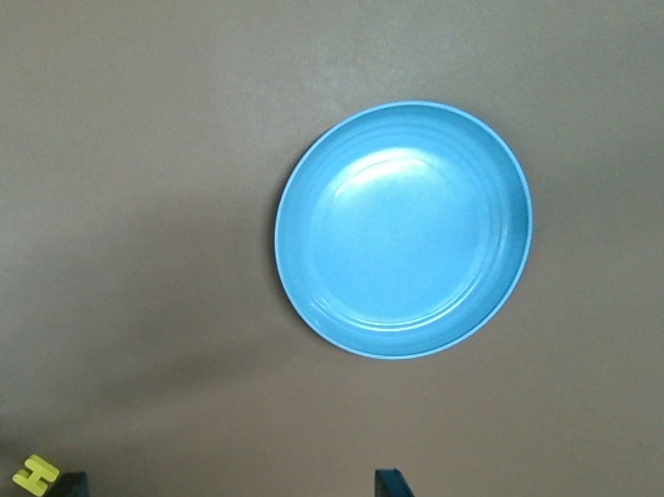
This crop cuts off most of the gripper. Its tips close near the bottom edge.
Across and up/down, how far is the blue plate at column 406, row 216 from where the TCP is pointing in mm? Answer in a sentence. Slide 125 mm right and 100 mm up.
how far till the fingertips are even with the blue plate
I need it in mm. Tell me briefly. Something like 233 mm.
